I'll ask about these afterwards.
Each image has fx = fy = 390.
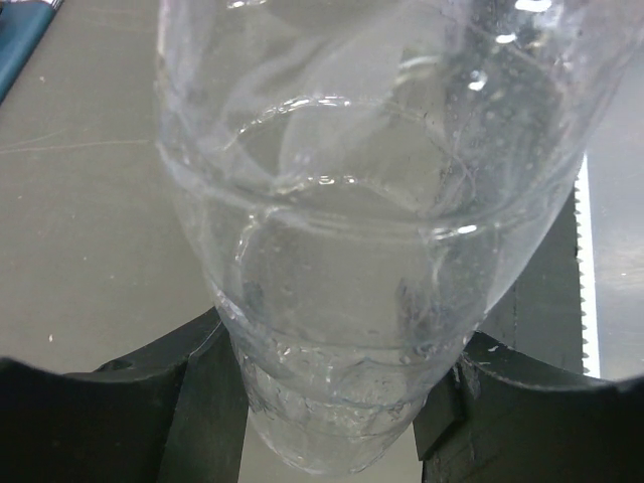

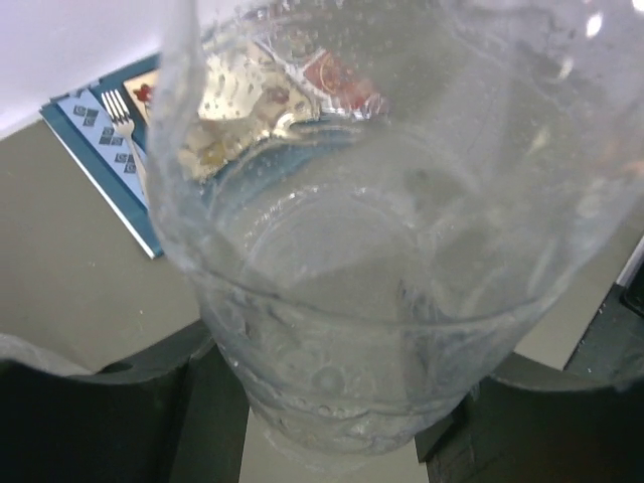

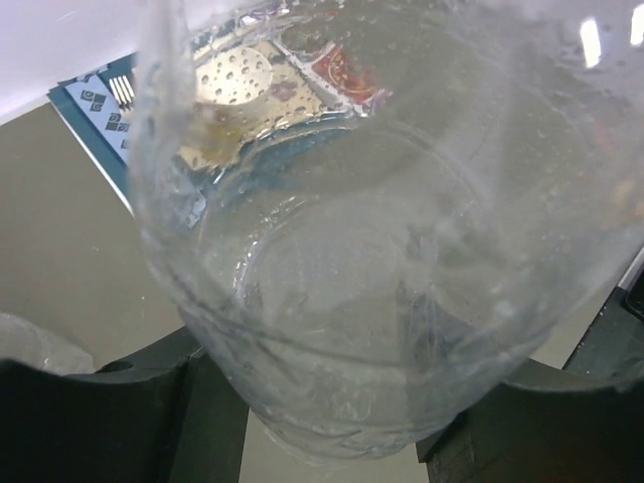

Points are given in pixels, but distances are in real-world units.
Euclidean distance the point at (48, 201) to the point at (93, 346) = 197 mm
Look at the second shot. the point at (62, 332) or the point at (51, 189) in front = The point at (62, 332)
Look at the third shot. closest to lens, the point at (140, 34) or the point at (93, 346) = The point at (93, 346)
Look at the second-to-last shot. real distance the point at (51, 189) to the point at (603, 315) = 689 mm
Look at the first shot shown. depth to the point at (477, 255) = 321 mm
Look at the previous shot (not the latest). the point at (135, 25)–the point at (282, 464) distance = 635 mm
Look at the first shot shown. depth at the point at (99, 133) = 343 mm
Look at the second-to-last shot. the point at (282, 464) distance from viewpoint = 368 mm
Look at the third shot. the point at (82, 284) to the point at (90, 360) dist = 86 mm
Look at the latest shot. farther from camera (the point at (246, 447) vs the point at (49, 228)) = The point at (49, 228)
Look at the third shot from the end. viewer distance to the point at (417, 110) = 350 mm
